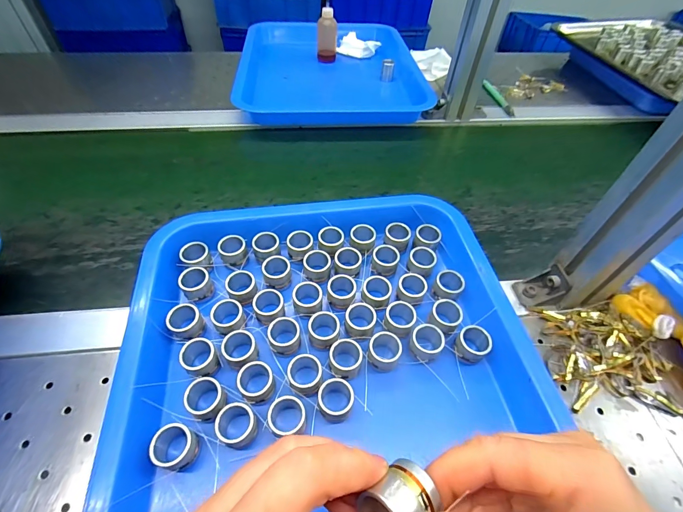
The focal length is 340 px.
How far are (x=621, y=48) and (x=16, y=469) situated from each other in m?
0.948

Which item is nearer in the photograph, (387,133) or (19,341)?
(19,341)

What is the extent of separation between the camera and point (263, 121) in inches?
19.70

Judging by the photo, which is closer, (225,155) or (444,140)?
(225,155)

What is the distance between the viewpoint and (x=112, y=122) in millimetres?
486

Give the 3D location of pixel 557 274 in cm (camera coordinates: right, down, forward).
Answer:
(19.9, 1.7, 31.6)

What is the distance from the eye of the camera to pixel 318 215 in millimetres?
345

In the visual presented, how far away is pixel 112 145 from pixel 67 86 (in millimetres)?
1592

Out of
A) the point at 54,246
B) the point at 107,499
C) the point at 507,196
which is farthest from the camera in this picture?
the point at 507,196

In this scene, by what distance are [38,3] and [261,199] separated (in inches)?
66.20

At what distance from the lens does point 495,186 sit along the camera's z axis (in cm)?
44.4

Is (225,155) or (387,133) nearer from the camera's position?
(225,155)

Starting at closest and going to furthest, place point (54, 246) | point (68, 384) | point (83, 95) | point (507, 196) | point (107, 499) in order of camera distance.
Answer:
point (107, 499), point (68, 384), point (54, 246), point (507, 196), point (83, 95)

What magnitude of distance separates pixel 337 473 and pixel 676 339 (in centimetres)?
34.6

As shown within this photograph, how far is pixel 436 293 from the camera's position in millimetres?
310

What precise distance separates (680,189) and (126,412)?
1.240 feet

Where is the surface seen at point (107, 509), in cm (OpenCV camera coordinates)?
(-12.9, 14.0, 18.9)

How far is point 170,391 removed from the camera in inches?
10.23

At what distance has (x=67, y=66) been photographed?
4.897 ft

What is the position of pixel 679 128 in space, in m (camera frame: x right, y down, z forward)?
(0.208, -0.079, 0.211)

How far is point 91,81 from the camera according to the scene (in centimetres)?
160.0

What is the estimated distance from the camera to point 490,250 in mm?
373

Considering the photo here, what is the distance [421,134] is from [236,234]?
1.102 feet
